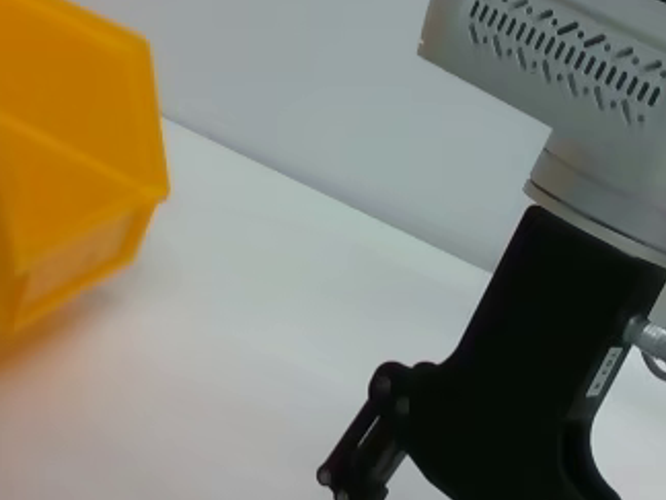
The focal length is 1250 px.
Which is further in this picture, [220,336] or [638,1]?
[220,336]

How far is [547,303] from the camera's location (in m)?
0.353

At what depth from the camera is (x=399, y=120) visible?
85.1 centimetres

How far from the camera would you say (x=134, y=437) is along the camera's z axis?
0.486m

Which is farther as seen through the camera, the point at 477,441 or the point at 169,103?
the point at 169,103

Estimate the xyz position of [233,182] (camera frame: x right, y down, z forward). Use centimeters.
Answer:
(-6.4, -4.4, 80.4)

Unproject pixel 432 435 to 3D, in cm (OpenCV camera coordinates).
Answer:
(3.0, 5.5, 37.8)

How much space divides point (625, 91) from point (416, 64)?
519mm

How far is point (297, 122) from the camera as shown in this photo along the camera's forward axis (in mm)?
867

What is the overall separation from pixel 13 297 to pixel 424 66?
451 millimetres

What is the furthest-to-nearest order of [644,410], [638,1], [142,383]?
[644,410] > [142,383] > [638,1]

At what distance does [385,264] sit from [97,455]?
341 mm

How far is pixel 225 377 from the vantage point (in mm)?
559

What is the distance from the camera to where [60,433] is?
46.9 centimetres

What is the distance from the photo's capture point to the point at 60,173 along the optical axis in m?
0.558

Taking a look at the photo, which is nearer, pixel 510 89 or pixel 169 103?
pixel 510 89

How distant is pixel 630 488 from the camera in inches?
24.76

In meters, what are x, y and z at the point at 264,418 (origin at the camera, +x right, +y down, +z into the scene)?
(-0.029, 0.072, 0.541)

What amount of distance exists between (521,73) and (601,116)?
0.025 meters

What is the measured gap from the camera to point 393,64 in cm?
84.1

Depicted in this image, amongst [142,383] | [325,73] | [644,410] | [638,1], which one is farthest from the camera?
[325,73]

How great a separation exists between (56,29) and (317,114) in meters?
0.331

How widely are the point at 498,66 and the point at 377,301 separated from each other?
15.03 inches
